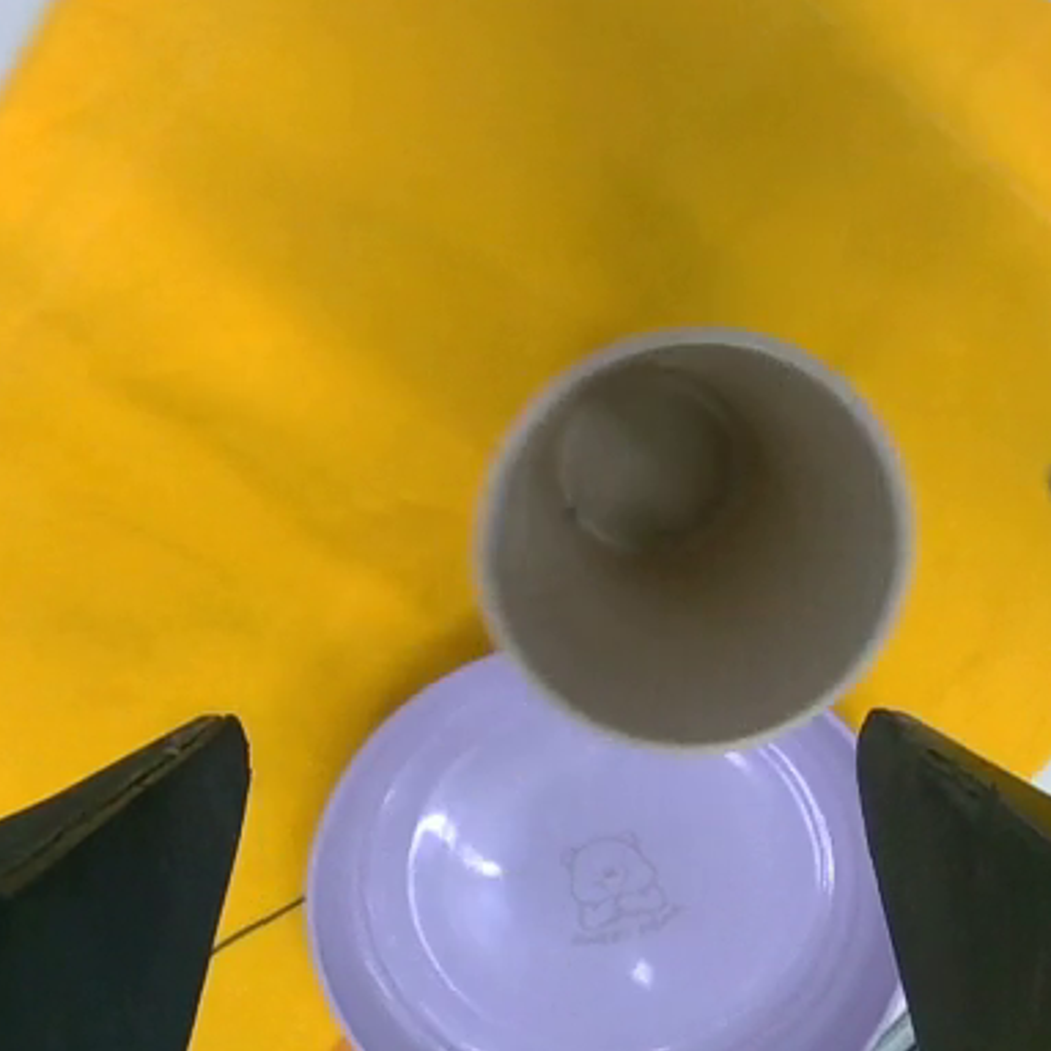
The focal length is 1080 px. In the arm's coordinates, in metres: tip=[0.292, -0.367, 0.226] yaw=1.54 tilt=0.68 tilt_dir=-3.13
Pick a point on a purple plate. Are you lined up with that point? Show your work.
Purple plate: at (610, 953)
Where the gripper would land, going straight down: (568, 585)
Gap right in the image ≈ 0.014 m
Gap up in the image ≈ -0.148 m
Image right, in the arm's axes = (cos(yaw), sin(yaw)) = (cos(1.54), sin(1.54)) = (0.031, 1.000)
Image up, in the arm's axes = (-sin(yaw), cos(yaw)) = (-1.000, 0.031)
Move = gap right * image right + gap up * image up = 0.014 * (0.031, 1.000) + (-0.148) * (-1.000, 0.031) = (0.148, 0.009) m
Target = tip + move = (0.292, -0.367) + (0.148, 0.009) = (0.440, -0.358) m
Distance to move = sqrt(0.148^2 + 0.009^2) = 0.148 m
Lined up (within 0.02 m)? 0.148 >= 0.02, so no
